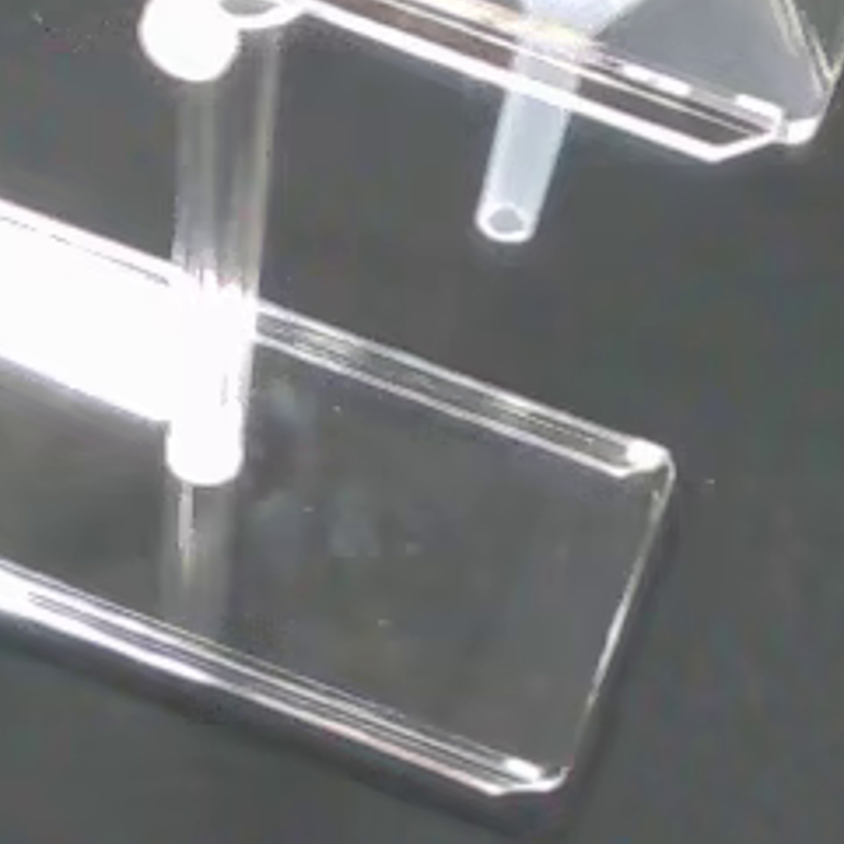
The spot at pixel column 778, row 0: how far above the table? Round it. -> 19 centimeters
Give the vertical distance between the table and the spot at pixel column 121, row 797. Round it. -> 0 centimeters
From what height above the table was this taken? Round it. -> 40 centimeters
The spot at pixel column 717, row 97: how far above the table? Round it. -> 19 centimeters
